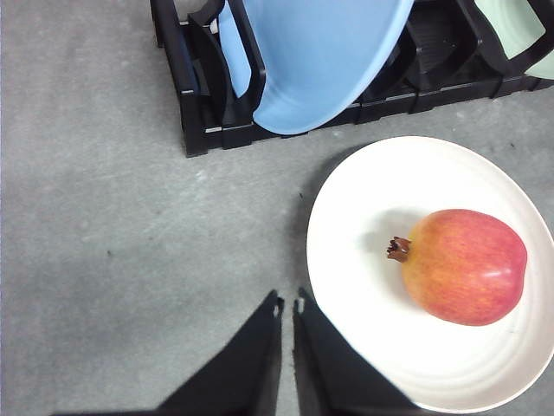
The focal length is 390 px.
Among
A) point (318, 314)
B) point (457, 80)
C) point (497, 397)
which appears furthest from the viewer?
point (457, 80)

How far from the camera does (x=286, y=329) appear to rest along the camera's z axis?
0.363 feet

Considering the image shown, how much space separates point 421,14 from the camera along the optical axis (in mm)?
380

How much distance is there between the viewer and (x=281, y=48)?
30.7 centimetres

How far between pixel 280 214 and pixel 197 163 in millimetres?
77

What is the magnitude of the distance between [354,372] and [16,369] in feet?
0.817

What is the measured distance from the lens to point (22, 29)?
1.057 ft

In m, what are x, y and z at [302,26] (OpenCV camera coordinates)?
(0.010, -0.131, 0.287)

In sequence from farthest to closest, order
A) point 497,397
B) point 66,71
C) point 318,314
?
point 66,71 → point 497,397 → point 318,314

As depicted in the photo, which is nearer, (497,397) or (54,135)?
(497,397)

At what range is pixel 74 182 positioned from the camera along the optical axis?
0.286 metres

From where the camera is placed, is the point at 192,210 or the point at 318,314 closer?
the point at 318,314

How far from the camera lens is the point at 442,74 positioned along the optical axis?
0.355m

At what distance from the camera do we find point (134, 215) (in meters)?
0.287

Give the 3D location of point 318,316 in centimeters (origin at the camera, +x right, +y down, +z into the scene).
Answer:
(0.8, 2.9, 10.5)

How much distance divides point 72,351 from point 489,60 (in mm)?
423

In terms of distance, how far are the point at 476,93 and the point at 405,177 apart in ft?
0.413

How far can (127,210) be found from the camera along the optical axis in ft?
0.942

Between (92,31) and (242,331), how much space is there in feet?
1.099

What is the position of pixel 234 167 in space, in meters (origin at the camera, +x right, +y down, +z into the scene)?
(-0.044, -0.032, 0.316)

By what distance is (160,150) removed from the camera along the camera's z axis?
1.012 ft

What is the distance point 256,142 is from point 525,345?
0.259 meters
